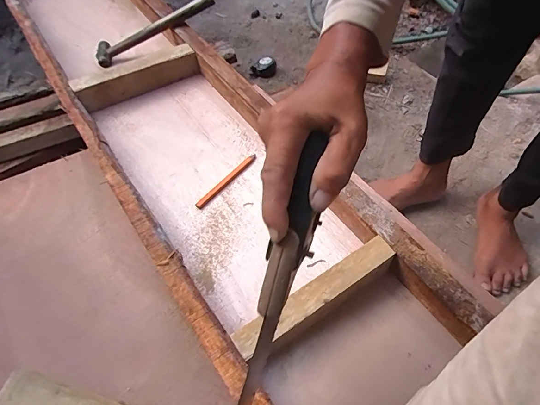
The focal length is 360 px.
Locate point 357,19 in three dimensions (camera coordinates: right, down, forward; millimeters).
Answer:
(75, -154, 305)

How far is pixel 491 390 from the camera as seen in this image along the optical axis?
17.9 centimetres

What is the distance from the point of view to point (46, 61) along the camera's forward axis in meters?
0.80

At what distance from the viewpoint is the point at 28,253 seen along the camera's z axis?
589mm

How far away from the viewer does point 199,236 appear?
579 mm

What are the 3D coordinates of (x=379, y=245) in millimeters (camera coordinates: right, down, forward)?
(155, 61, 487)

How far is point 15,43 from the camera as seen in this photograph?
137.1 centimetres

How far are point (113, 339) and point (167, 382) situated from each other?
95mm

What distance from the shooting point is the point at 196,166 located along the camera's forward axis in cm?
67.0

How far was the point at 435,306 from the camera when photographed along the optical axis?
450 mm

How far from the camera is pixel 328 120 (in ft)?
0.84

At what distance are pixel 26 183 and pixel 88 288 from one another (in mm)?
266

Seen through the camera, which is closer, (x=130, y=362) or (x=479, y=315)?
(x=479, y=315)

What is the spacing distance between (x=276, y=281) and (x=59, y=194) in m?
0.55

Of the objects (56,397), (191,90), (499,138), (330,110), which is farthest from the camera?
(499,138)

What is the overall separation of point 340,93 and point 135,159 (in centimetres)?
51.0

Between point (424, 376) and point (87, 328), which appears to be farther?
point (87, 328)

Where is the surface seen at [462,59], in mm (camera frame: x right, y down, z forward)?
(289, -214, 521)

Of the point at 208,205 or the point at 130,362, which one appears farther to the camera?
the point at 208,205

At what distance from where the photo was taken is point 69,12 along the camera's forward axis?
1.02m

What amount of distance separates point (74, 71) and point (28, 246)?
476 mm

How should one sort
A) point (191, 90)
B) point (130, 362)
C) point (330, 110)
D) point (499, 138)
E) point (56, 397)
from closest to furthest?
point (330, 110) → point (56, 397) → point (130, 362) → point (191, 90) → point (499, 138)

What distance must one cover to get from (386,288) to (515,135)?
70.6 cm
